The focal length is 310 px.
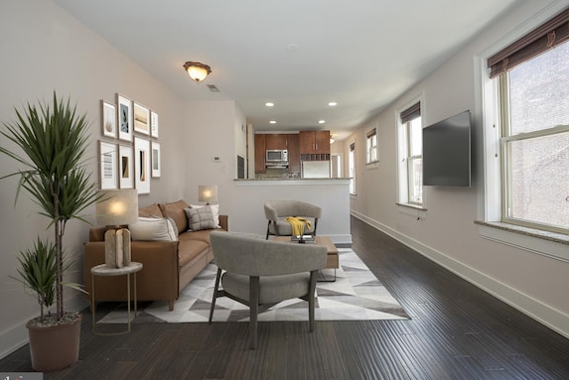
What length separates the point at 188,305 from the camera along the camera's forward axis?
301cm

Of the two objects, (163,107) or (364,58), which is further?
(163,107)

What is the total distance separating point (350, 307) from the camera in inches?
113

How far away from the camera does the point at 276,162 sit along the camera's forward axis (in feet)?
28.9

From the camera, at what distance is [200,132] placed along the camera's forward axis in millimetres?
5865

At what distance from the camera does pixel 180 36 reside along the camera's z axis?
3.22 metres

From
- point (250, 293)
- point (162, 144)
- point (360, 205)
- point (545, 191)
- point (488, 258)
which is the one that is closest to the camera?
point (250, 293)

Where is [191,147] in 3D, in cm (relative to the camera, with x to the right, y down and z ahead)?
(-173, -80, 588)

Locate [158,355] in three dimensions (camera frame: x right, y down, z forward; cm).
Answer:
(-84, 110, 215)

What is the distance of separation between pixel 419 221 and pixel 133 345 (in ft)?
13.8

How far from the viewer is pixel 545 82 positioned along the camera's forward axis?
2613 mm

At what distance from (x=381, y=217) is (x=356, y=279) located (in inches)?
141

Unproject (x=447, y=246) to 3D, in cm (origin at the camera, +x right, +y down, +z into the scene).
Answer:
(213, 74, 407)

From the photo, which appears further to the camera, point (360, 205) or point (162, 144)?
point (360, 205)

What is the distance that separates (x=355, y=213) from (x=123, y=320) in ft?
26.5

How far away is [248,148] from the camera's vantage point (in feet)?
26.5

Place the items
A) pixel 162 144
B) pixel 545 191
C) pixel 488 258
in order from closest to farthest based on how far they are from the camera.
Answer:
pixel 545 191, pixel 488 258, pixel 162 144

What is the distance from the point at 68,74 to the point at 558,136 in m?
4.22

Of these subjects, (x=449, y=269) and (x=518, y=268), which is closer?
(x=518, y=268)

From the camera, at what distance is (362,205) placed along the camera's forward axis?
8.80 meters

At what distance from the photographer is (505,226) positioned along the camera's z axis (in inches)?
117

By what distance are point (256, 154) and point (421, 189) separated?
16.4ft

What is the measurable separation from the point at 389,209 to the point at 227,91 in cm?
388
